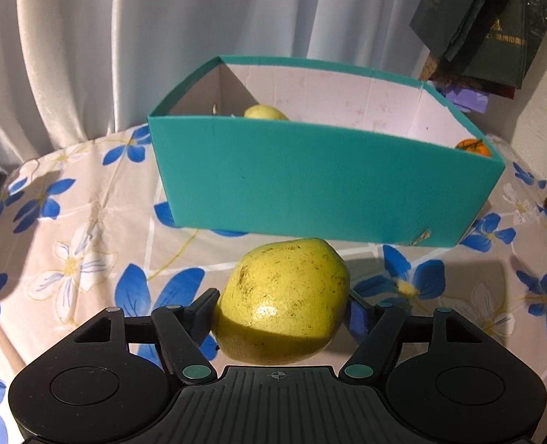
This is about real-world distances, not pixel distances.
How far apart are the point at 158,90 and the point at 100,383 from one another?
430mm

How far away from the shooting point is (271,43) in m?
0.404

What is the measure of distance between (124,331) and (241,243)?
0.162 m

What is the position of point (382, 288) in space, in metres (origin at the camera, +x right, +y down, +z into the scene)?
(0.089, 0.054, 0.208)

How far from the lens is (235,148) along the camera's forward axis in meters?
0.180

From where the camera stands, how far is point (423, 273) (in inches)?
8.58

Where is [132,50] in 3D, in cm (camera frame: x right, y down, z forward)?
(-20.1, -24.5, 29.6)

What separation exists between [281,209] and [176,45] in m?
0.320

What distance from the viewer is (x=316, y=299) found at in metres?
0.102

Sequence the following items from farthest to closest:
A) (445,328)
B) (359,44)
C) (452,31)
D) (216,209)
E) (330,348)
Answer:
(359,44) → (452,31) → (216,209) → (330,348) → (445,328)

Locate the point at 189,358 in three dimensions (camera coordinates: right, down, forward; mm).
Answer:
(-23, 37, 66)

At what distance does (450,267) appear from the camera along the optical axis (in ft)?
0.727

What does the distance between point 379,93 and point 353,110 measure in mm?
45

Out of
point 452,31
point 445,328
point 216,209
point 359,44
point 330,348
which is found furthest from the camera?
point 359,44

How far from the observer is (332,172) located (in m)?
0.188

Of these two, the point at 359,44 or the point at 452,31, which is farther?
the point at 359,44

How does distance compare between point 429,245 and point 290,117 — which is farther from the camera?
point 290,117

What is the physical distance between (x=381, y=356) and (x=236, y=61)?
0.357 m

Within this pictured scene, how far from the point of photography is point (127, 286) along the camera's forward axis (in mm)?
198

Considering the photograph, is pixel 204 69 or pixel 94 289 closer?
pixel 94 289

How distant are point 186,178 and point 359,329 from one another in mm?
161

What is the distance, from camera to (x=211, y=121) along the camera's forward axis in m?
0.166

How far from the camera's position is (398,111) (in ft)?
1.120
